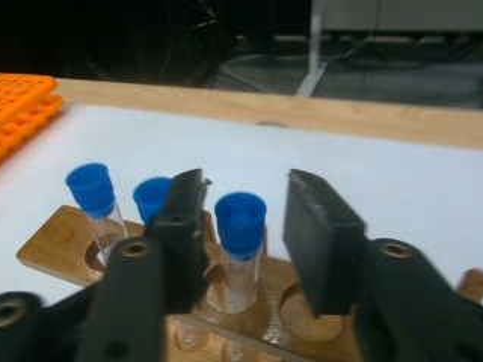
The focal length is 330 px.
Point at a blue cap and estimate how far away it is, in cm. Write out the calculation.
Position in the image: (240, 207)
Edge pixels: (217, 223), (263, 227)
Span in the image = √((263 − 217)² + (227 − 223)²) = 46 px
Real span ≈ 1.2 cm
Distance from the camera = focal length × real span / span in the image = 330 × 1.2 / 46 = 8.6 cm
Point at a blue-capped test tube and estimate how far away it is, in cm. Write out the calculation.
Position in the image: (89, 184)
Edge pixels: (86, 218), (117, 204)
Span in the image = √((117 − 86)² + (218 − 204)²) = 34 px
Real span ≈ 1.3 cm
Distance from the camera = focal length × real span / span in the image = 330 × 1.3 / 34 = 12.6 cm
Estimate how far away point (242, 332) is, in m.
0.115
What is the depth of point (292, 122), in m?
0.382
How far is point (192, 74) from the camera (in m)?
1.657
